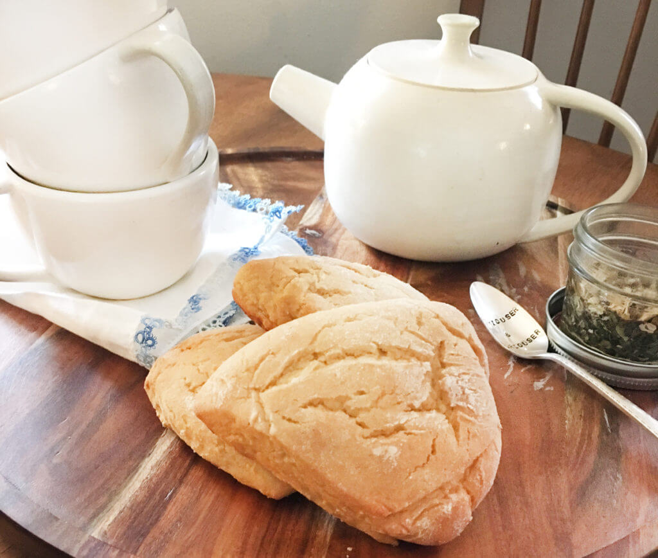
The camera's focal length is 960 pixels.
If I'm looking through this camera, how far away is the teapot handle @ column 611, row 117?
55.1 centimeters

For this image, determine the depth of the teapot lid @ column 453, row 60.
55.5 centimeters

What distance separates the teapot spout @ column 302, row 96 from the teapot handle @ column 611, row 117?
18.7 centimeters

Is the surface at column 385, row 342 located more distant from the camera compared to the surface at column 121, row 294? Return a boolean.
false

Does the white teapot or the surface at column 101, row 466 sit farther from the camera?
the white teapot

For the surface at column 516, row 467 and the teapot spout, which is farther from the camera?
the teapot spout

